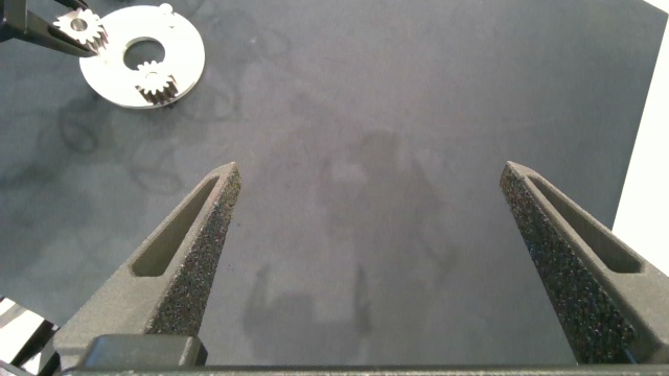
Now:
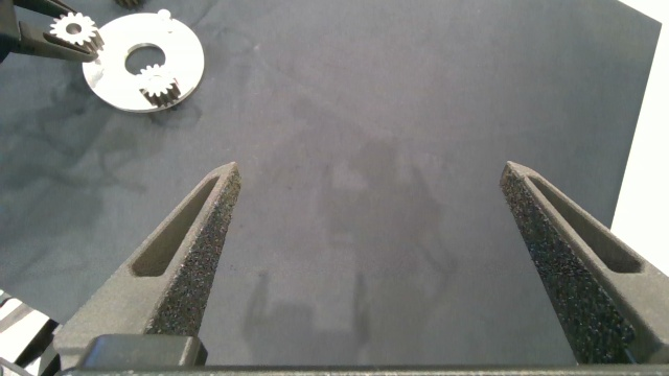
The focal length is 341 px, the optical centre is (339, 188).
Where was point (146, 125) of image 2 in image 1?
[143, 123]
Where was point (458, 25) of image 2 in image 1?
[460, 17]
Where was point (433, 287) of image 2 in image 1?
[433, 285]
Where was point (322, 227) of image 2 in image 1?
[321, 225]
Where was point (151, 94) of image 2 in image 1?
[146, 92]
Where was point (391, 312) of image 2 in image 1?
[391, 311]
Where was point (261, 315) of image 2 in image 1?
[260, 315]
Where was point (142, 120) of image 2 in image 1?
[139, 118]
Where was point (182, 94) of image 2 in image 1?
[180, 92]
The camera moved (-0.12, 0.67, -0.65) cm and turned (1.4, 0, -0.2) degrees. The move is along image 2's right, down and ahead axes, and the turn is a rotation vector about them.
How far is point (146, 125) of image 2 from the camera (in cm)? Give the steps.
In image 1: (143, 123)
Lens distortion: small
Without the rotation = (143, 123) rotated by (-1.4, 0, 0.2) degrees = (144, 131)
Shift in y = 131 - 125 = 6 px, too small to triangulate
Depth by eye ~ 40.3 cm
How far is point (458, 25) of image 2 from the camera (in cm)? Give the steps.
In image 1: (460, 17)
Lens distortion: small
Without the rotation = (460, 17) rotated by (-1.4, 0, 0.2) degrees = (459, 28)
Shift in y = 28 - 25 = 3 px, too small to triangulate
Depth by eye ~ 50.9 cm
